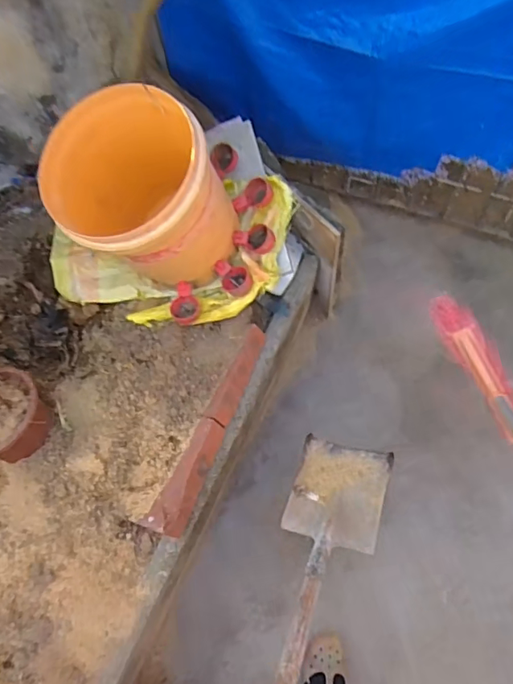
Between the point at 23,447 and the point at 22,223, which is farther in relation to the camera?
the point at 22,223

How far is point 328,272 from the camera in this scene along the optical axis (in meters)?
1.256

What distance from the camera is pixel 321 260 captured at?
4.106 ft

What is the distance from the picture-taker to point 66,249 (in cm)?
117.3

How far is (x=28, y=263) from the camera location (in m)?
1.247

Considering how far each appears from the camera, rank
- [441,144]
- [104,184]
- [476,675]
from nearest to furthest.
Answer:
[104,184] < [476,675] < [441,144]

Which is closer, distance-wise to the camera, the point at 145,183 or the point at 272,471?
the point at 145,183

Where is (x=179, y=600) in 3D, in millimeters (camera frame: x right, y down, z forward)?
(-178, 599, 1160)

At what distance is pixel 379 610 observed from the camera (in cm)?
113.5

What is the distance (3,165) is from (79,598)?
110.5 cm

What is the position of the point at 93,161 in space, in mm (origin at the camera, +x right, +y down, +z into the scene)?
(-299, -332, 920)

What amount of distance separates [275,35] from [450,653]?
148.9 cm

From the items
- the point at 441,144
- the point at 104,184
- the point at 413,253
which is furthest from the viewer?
the point at 413,253

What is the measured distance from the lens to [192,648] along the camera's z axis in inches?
44.28

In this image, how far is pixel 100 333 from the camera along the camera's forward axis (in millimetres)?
1186

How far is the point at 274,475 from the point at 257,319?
0.420 m

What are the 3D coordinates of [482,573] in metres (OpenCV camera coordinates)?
(0.532, 0.543, 1.175)

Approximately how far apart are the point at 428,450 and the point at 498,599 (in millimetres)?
362

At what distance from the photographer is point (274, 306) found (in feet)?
3.944

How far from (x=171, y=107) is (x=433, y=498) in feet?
3.501

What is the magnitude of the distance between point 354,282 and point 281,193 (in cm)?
47.4

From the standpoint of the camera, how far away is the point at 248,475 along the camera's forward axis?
1285 millimetres

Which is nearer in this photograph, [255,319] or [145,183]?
[145,183]
